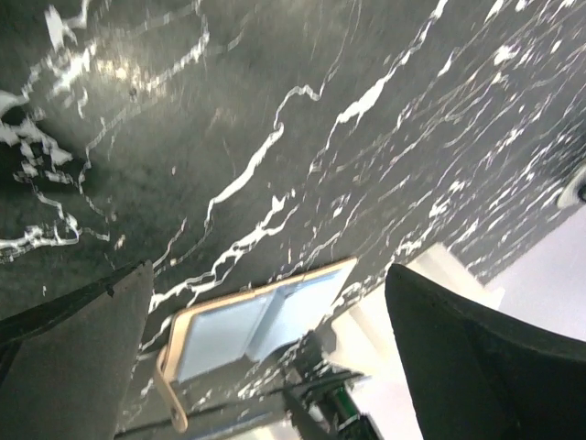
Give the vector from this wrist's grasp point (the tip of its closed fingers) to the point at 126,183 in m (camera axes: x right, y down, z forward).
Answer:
(-0.056, -0.034, 0.006)

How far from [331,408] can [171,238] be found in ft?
2.007

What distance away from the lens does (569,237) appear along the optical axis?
2.576ft

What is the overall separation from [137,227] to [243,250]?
0.074 m

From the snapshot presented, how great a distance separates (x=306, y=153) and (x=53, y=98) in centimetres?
11.7

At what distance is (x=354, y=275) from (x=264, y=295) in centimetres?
11.7

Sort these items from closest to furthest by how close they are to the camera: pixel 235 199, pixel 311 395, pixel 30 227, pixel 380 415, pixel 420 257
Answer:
pixel 30 227, pixel 235 199, pixel 420 257, pixel 311 395, pixel 380 415

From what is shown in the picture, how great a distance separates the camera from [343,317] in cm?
43.0

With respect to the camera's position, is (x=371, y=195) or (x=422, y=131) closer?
(x=422, y=131)

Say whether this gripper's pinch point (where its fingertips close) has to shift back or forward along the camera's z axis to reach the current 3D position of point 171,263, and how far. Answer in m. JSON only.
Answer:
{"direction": "forward", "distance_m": 0.059}

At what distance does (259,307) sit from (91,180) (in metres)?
0.167

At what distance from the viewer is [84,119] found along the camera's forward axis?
0.416ft

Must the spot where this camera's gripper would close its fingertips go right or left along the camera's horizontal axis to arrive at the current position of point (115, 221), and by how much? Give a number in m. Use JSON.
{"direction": "left", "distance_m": 0.066}

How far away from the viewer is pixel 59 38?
4.19 inches

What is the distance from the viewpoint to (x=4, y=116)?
11.3cm

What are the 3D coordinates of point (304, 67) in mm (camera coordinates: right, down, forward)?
(5, -62, 161)

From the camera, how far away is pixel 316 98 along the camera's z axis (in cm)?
17.8

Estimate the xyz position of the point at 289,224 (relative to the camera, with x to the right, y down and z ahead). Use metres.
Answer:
(-0.002, 0.003, 0.243)

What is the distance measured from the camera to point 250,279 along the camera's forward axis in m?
0.267

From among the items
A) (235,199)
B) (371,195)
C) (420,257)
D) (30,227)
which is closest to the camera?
(30,227)

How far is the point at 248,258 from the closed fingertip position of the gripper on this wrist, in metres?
0.098

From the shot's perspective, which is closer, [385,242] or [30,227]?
[30,227]

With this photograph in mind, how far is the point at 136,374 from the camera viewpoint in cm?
28.1

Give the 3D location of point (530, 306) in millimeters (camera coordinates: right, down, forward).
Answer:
(475, 173, 807)

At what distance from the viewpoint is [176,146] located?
0.155m

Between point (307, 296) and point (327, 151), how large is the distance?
14.0 centimetres
